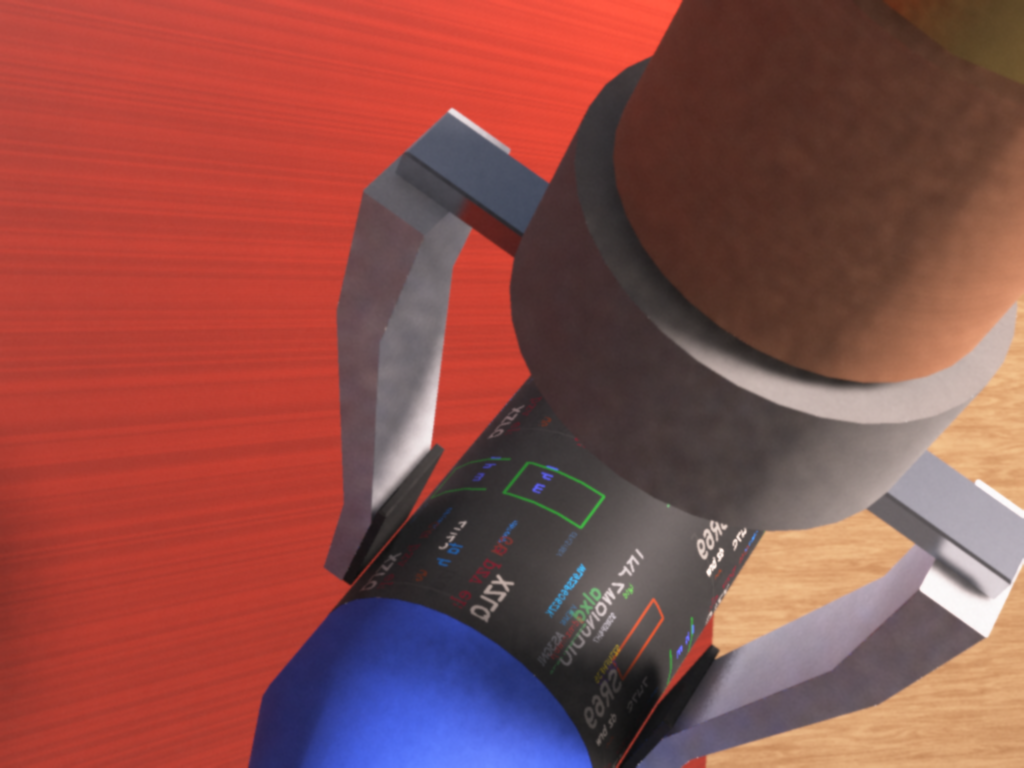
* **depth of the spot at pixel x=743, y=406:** 24.2 centimetres
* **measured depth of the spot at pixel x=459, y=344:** 80.5 centimetres
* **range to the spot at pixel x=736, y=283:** 23.4 centimetres
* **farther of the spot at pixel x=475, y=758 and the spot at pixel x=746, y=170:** the spot at pixel x=475, y=758
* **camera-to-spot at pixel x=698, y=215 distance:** 23.3 centimetres
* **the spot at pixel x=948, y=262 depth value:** 22.3 centimetres
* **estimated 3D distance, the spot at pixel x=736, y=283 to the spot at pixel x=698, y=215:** 1.0 centimetres
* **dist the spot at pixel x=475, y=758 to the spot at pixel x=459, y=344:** 49.2 centimetres
